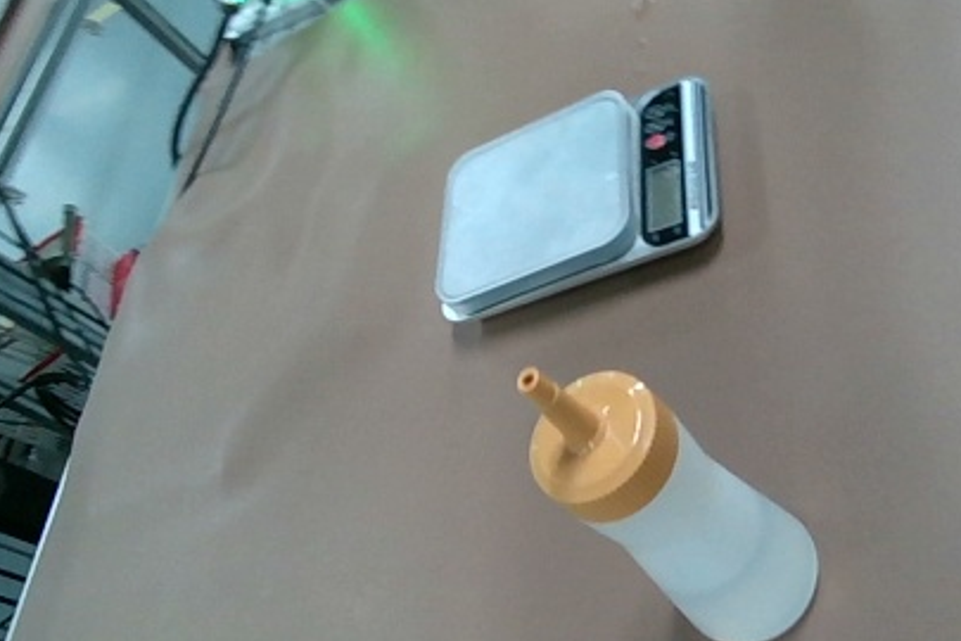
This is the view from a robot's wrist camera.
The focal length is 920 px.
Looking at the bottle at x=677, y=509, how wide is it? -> Approximately 4.8 centimetres
